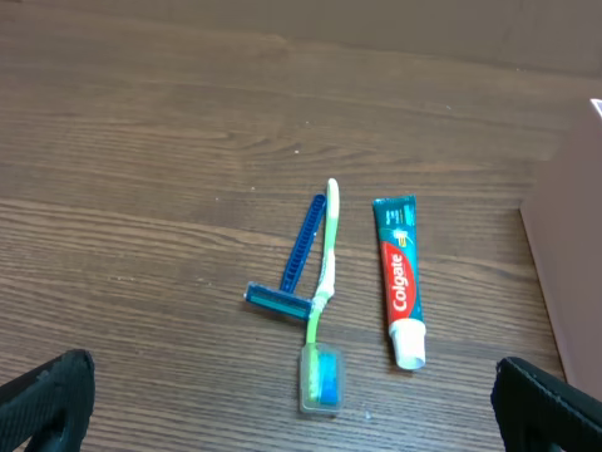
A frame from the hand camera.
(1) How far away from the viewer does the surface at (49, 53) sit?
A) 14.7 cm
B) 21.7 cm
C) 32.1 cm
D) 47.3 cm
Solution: D
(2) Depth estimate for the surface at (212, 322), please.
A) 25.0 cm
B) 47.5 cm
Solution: A
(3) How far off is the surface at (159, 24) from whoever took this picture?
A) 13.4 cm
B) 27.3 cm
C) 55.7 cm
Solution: C
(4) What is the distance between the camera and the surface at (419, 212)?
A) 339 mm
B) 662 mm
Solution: A
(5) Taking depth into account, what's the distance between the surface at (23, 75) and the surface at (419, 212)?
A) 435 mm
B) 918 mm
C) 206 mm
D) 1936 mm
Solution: A
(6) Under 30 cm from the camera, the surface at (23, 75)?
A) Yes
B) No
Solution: B
